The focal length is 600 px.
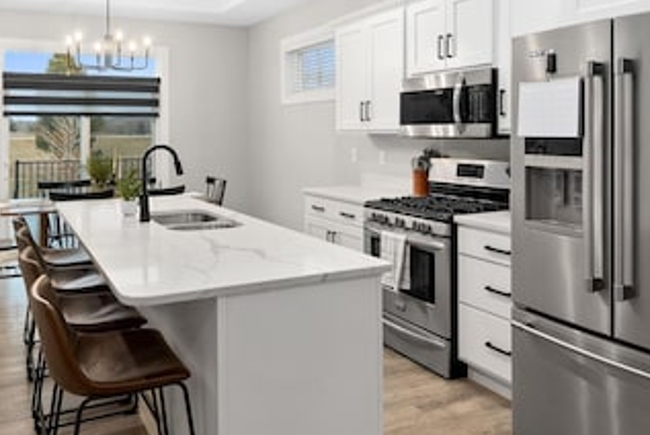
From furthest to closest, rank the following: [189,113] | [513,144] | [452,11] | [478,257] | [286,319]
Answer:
[189,113], [452,11], [478,257], [513,144], [286,319]

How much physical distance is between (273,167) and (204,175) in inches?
37.2

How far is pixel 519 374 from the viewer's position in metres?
2.76

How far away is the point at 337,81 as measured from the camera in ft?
16.9

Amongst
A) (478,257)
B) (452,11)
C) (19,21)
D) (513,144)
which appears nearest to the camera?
(513,144)

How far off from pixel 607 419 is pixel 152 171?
18.7 ft

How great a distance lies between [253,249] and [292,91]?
4.32 metres

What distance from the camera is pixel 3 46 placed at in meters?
5.83

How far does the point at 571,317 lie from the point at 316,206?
8.59 feet

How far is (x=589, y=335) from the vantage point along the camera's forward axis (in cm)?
242

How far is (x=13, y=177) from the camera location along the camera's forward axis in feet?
20.4

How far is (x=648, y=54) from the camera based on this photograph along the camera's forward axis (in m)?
2.13

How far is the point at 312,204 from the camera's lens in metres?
4.90

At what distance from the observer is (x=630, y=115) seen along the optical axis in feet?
7.19

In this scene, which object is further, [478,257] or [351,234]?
[351,234]

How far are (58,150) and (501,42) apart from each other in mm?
4989

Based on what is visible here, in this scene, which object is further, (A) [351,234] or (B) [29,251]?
(A) [351,234]

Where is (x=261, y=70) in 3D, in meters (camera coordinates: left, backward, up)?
(0.79, -7.04, 1.79)

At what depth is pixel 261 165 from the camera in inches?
282

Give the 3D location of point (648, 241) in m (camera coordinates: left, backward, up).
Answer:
(-1.07, -2.19, -0.06)

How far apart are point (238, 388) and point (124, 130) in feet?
18.2

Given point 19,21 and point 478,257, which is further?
point 19,21

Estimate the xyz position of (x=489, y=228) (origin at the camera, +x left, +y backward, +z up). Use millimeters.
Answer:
(-811, -3205, -41)
